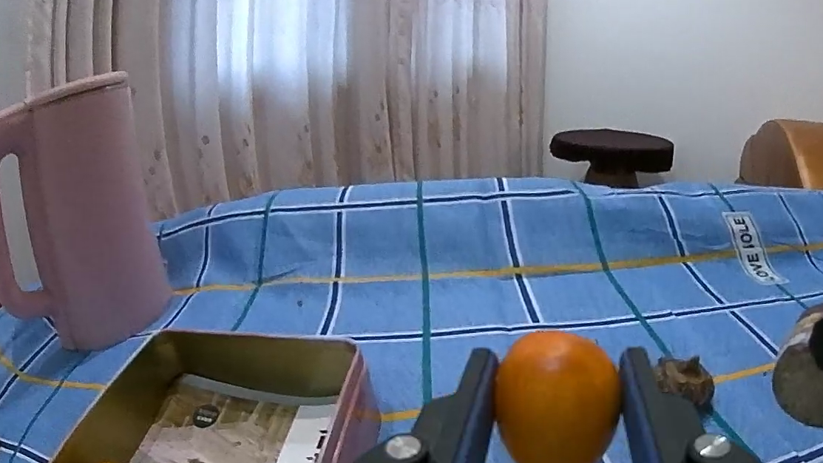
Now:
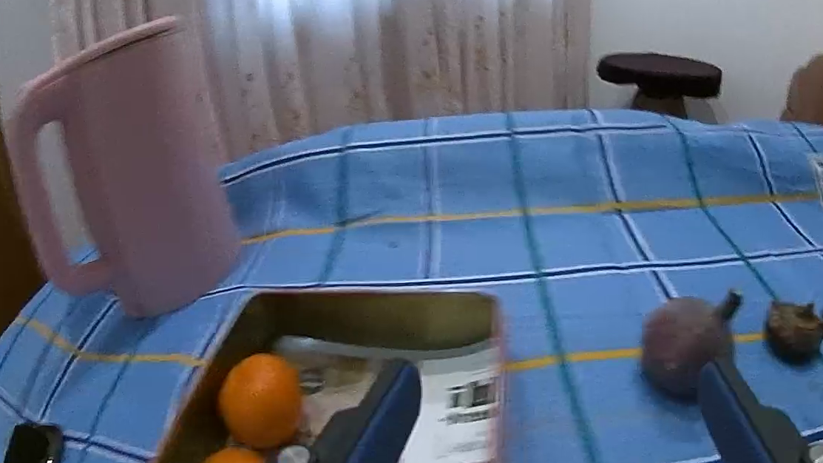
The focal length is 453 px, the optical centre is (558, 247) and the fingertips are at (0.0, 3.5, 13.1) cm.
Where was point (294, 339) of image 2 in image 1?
[195, 378]
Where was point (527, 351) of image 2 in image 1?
[399, 404]
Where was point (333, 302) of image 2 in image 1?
[228, 346]
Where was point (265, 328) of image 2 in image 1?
[174, 367]
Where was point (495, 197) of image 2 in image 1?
[397, 261]
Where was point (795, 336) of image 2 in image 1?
[678, 391]
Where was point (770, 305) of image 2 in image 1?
[658, 361]
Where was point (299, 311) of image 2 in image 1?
[204, 354]
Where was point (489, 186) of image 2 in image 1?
[393, 250]
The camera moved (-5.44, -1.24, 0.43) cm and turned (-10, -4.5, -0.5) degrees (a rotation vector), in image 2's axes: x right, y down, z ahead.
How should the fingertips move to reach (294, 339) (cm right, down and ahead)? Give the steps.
In image 1: (195, 378)
Lens distortion: too large to triangulate
Depth: about 23.0 cm
Right of the camera: about -15.5 cm
Down from the camera: about 5.4 cm
Offset = (right, down, depth) - fingertips = (-15.5, 5.4, 23.0) - (0.0, 3.5, 13.1) = (-15.5, 1.9, 9.9) cm
Between the fingers? no
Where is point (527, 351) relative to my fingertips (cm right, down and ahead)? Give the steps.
In image 1: (399, 404)
Lens distortion: too large to triangulate
Depth: about 24.5 cm
Right of the camera: about -1.7 cm
Down from the camera: about 5.8 cm
Offset = (right, down, depth) - fingertips = (-1.7, 5.8, 24.5) - (0.0, 3.5, 13.1) = (-1.7, 2.3, 11.4) cm
Between the fingers? no
